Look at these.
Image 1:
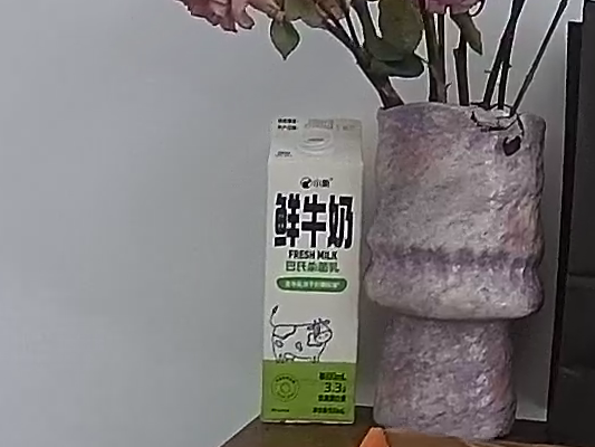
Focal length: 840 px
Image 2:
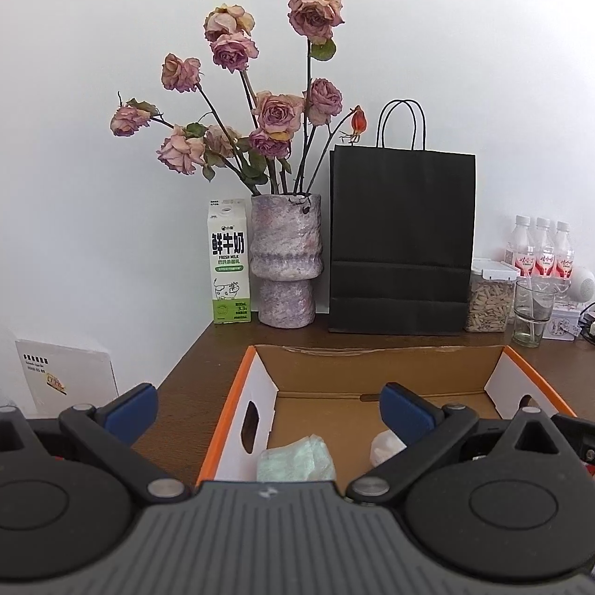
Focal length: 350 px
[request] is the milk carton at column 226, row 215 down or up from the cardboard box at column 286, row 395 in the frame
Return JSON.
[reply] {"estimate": "up"}
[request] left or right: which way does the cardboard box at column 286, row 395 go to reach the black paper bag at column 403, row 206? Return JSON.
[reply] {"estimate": "right"}
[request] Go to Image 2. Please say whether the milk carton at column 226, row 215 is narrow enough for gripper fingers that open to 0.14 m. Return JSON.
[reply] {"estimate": true}
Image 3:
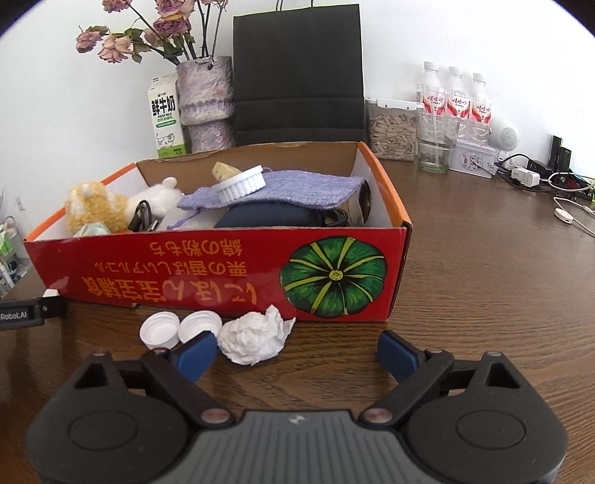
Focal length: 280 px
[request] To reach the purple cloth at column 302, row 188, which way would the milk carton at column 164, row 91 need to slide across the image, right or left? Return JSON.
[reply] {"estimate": "right"}
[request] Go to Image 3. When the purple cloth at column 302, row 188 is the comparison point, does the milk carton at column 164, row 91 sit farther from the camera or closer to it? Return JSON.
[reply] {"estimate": "farther"}
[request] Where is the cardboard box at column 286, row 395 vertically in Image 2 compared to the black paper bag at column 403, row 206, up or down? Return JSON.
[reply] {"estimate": "down"}
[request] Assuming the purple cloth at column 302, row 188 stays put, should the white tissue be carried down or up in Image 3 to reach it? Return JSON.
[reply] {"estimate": "up"}
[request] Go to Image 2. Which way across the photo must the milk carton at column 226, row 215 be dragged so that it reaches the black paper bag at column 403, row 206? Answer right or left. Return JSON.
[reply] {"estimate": "right"}
